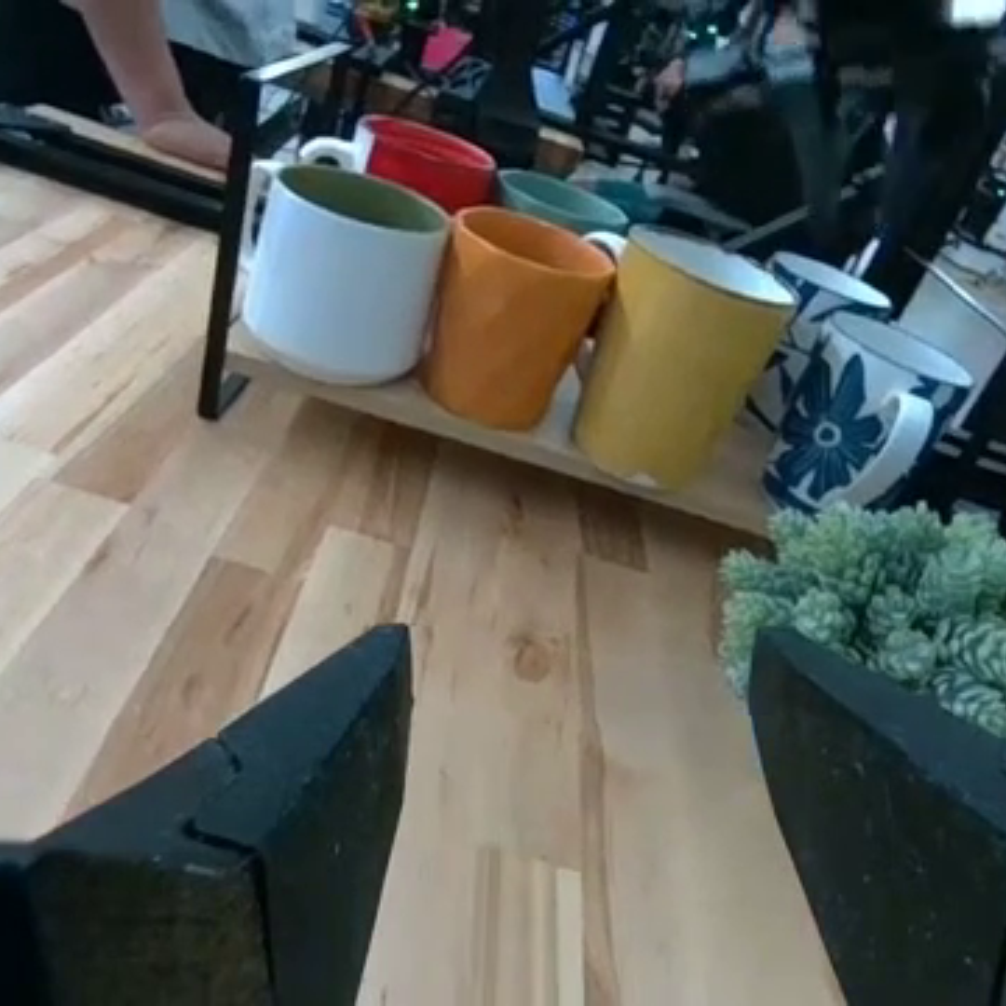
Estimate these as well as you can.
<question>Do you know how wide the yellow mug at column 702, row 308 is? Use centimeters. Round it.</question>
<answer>9 centimeters</answer>
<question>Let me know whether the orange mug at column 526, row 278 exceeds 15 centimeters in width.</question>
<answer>No</answer>
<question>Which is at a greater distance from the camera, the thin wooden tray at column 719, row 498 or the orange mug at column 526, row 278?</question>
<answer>The thin wooden tray</answer>
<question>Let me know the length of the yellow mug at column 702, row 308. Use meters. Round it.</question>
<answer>0.14 meters</answer>
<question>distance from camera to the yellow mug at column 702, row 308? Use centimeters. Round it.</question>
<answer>45 centimeters</answer>
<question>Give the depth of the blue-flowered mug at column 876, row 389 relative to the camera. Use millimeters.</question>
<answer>473 millimeters</answer>
